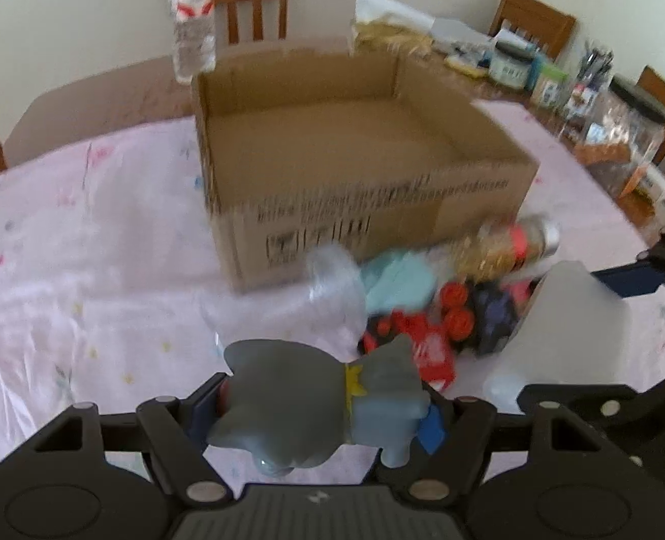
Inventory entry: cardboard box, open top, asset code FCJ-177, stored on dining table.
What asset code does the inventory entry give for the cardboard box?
The asset code given for the cardboard box is FCJ-177.
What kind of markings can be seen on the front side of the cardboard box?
It has dark printed lettering and symbols on it.
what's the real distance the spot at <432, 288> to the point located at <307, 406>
16 centimeters
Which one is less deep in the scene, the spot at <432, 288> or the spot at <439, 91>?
the spot at <432, 288>
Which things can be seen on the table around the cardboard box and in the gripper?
There is a grey toy animal in the gripper, with a clear plastic cup, a light blue object, a red toy, a container with golden contents, a clear bottle and several jars on the table.
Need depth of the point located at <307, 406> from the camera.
12 centimeters
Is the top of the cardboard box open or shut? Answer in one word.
Open
